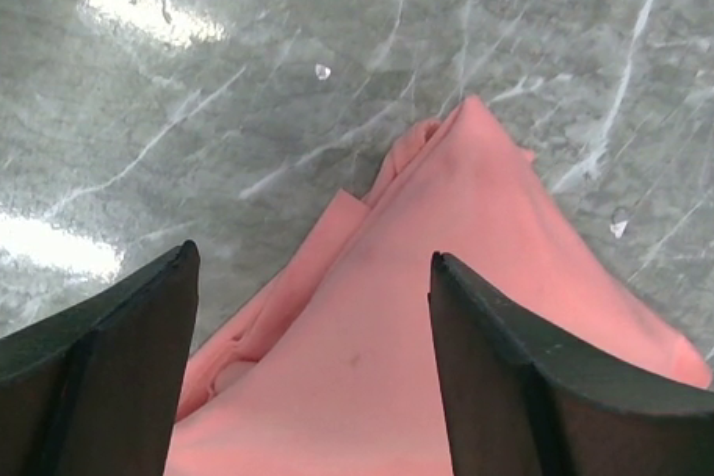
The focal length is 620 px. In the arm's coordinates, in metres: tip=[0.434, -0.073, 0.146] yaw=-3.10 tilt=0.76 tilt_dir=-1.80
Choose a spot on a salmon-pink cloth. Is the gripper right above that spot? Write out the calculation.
Salmon-pink cloth: at (310, 456)
Where the gripper would land: (254, 184)
Offset right in the picture ≈ 0.018 m
Offset up in the picture ≈ -0.113 m
Picture right, in the arm's axes = (cos(yaw), sin(yaw)) = (cos(-3.10), sin(-3.10)) = (-0.999, -0.042)
Picture up, in the arm's axes = (-sin(yaw), cos(yaw)) = (0.042, -0.999)
Move = offset right × picture right + offset up × picture up = 0.018 × (-0.999, -0.042) + (-0.113) × (0.042, -0.999) = (-0.023, 0.112) m
Target = tip + move = (0.434, -0.073) + (-0.023, 0.112) = (0.411, 0.039) m
Distance to move = √((-0.023)² + 0.112²) = 0.114 m
Lined up (within 0.02 m)? 0.114 ≥ 0.02, so no
